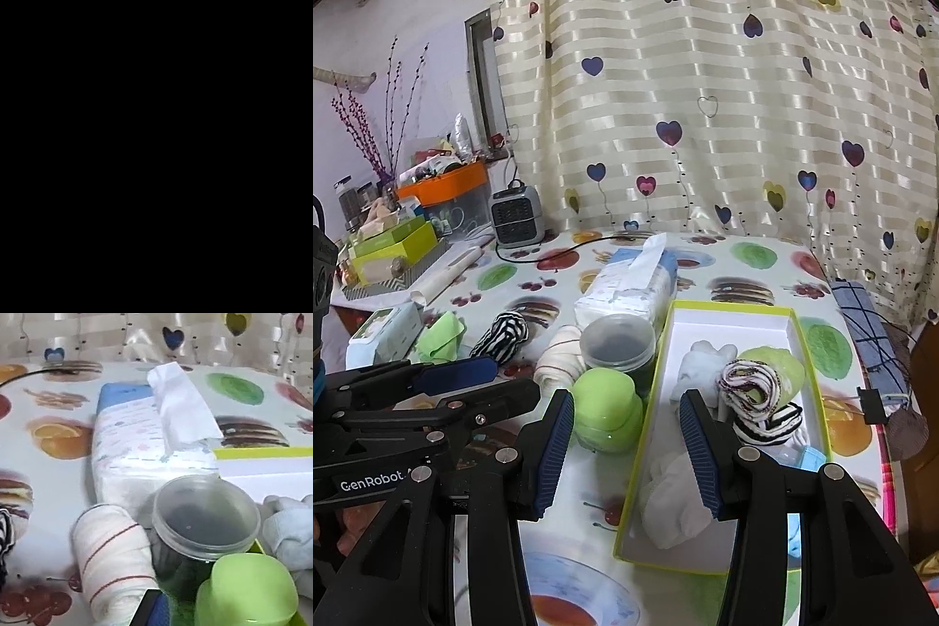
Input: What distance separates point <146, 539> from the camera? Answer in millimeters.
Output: 237
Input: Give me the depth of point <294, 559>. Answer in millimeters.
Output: 235
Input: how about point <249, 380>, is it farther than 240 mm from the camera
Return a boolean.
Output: true
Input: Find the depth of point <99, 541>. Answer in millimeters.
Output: 220
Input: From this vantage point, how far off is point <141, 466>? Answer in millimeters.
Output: 254
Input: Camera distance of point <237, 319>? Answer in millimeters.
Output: 694
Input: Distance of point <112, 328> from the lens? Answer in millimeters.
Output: 660
